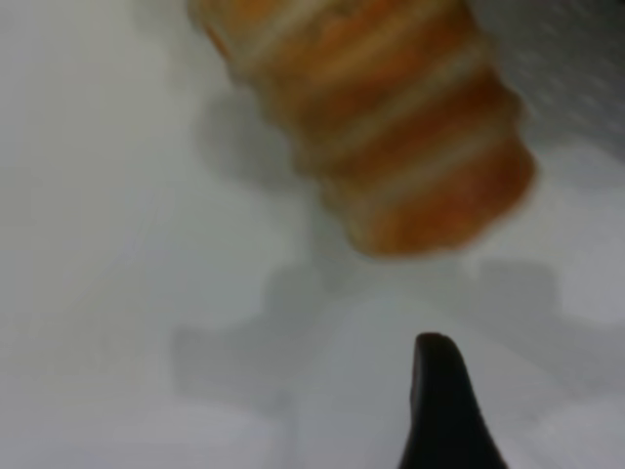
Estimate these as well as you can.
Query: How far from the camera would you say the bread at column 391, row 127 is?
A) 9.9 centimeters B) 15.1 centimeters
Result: B
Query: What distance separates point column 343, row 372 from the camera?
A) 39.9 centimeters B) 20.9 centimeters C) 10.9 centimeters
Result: B
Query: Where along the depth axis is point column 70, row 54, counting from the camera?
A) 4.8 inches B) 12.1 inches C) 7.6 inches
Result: C
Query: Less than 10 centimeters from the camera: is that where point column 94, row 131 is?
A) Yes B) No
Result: B
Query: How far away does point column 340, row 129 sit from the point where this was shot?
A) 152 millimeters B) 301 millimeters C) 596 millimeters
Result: A
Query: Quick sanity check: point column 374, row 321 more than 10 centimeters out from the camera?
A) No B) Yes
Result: B
